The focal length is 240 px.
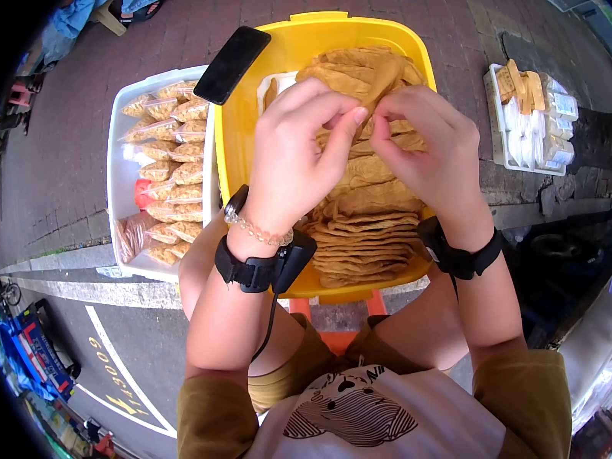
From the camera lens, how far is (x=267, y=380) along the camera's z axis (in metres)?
0.322

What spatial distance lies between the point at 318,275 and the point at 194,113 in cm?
52.5

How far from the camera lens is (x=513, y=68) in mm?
382

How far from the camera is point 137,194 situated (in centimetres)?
65.4

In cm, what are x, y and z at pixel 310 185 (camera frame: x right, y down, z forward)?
(0.3, -3.1, 16.3)

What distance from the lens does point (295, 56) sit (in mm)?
471

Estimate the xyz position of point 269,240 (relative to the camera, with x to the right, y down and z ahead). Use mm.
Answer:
(-29, 9, 184)

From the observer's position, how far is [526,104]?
42.1cm

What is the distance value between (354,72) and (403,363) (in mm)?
583

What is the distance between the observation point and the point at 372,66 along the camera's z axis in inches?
15.52

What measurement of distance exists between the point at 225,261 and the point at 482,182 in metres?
0.856

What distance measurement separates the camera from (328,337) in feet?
1.804

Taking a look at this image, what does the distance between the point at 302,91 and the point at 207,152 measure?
444 mm

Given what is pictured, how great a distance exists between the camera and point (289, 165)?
0.494ft

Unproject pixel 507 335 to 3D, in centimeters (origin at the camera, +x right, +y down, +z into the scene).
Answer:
(23.3, 12.6, 17.7)

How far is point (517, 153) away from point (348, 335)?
774 mm

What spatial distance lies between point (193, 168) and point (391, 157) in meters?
0.543

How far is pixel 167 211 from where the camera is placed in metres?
0.594
